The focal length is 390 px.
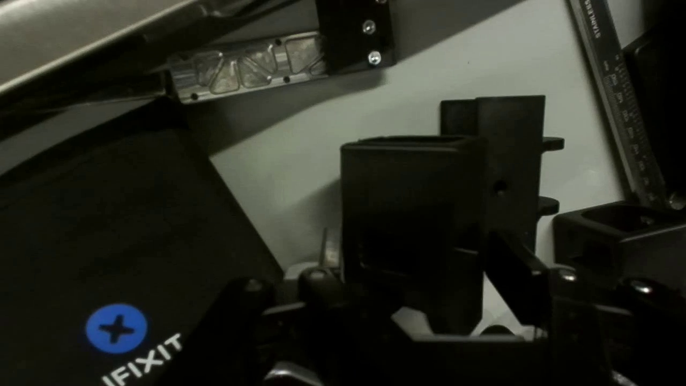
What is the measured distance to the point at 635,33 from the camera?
202mm

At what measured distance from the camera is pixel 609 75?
0.655ft

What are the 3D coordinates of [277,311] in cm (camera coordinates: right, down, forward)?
(-1.9, 3.3, 11.2)

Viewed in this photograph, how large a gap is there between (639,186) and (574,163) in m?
0.04

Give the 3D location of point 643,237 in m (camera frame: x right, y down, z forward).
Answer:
(0.136, 0.019, 0.179)

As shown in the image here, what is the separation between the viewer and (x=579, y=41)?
0.20 meters

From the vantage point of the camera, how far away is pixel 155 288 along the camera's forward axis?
15.4 cm

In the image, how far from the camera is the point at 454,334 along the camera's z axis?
0.14 meters

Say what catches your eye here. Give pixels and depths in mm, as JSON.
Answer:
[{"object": "black block", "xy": [411, 198], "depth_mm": 136}, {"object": "tabbed black bracket", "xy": [509, 145], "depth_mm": 168}]

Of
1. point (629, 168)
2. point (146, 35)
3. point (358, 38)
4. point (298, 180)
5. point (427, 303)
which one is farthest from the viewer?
point (629, 168)

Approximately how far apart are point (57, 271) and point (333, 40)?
138 millimetres

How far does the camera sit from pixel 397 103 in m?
0.19

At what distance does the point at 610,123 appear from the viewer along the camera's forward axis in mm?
207

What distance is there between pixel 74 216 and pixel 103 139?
0.03m

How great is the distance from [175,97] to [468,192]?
0.12m

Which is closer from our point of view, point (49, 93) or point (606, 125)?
point (49, 93)

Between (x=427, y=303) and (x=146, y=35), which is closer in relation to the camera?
(x=146, y=35)

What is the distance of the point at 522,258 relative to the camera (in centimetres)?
14.0
